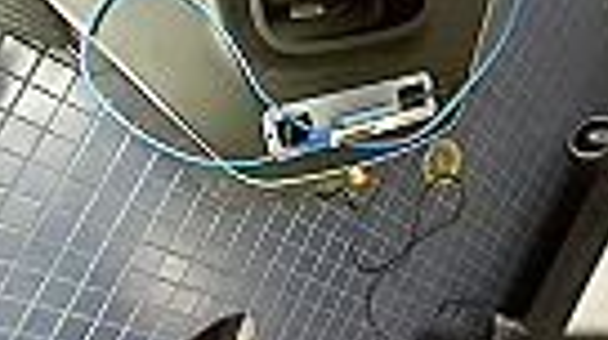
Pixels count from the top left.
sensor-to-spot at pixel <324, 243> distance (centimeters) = 86.0
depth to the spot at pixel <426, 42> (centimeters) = 48.1
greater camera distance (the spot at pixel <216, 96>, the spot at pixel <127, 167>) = spot at pixel <127, 167>
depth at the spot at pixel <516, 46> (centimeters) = 102.0
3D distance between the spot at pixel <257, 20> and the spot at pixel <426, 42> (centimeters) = 22.3
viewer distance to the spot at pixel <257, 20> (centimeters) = 36.2
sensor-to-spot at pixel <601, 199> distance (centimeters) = 102.8
